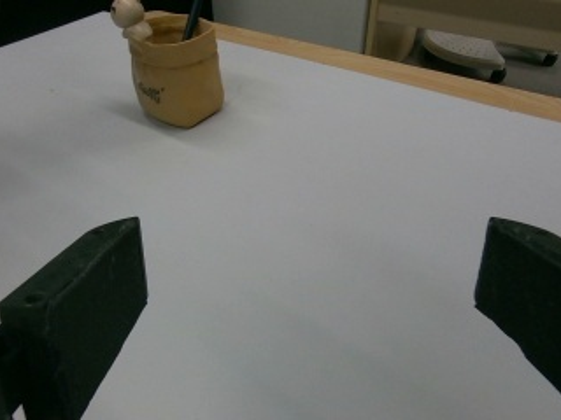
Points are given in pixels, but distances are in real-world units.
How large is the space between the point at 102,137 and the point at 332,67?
0.850ft

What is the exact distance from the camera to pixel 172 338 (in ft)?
0.657

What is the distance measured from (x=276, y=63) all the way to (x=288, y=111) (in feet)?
0.357

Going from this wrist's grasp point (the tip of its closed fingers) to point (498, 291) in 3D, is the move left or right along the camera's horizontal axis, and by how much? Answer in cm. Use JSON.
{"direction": "right", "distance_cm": 4.3}

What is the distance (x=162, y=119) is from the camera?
348 millimetres

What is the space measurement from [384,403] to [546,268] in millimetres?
126

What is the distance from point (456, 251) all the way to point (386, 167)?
0.299ft

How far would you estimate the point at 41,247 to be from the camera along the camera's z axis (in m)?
0.249

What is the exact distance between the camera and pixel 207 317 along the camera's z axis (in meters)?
0.209

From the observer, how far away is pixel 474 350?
192 mm

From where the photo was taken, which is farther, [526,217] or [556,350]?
[526,217]

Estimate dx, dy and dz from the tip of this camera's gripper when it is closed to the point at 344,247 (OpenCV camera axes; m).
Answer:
(0.033, 0.017, 0.131)

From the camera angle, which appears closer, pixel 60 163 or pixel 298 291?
pixel 298 291

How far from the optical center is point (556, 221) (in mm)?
256

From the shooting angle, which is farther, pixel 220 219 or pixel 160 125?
pixel 160 125

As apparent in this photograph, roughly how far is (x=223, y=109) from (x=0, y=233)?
21.3cm

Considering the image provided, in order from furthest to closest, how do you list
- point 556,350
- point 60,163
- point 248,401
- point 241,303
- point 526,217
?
1. point 60,163
2. point 526,217
3. point 241,303
4. point 248,401
5. point 556,350

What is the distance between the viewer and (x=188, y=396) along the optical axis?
0.179 m

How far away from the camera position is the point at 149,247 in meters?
0.247

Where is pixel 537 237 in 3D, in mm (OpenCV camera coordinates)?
(55, 6, 82)

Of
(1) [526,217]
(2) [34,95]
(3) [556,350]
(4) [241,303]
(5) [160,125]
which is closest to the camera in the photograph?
(3) [556,350]

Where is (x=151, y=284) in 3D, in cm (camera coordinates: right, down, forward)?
(-7.7, 4.4, 22.5)

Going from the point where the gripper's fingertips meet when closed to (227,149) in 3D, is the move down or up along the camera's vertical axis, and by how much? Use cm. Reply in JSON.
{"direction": "up", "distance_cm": 5.8}

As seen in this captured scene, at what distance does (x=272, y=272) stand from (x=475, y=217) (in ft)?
0.472

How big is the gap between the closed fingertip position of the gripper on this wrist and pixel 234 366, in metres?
0.109

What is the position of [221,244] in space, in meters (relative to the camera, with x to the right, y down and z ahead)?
(-0.038, 0.022, 0.248)

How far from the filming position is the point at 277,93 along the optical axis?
1.293 feet
